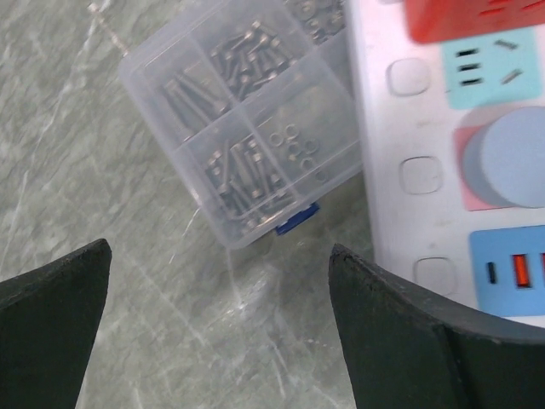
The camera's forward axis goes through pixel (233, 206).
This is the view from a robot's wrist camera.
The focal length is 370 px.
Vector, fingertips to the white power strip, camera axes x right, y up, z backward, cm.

[8.6, 1.5, 0.0]

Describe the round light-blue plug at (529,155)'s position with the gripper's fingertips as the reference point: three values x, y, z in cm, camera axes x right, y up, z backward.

[11.0, 3.5, 2.2]

